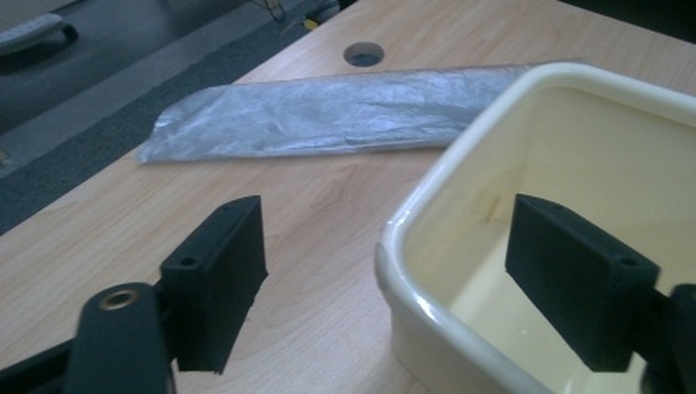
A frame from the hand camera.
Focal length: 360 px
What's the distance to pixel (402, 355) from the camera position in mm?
234 millimeters
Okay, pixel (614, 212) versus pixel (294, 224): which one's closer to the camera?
Pixel (614, 212)
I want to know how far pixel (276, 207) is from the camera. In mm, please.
315 millimeters
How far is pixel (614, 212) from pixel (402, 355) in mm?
159 millimeters
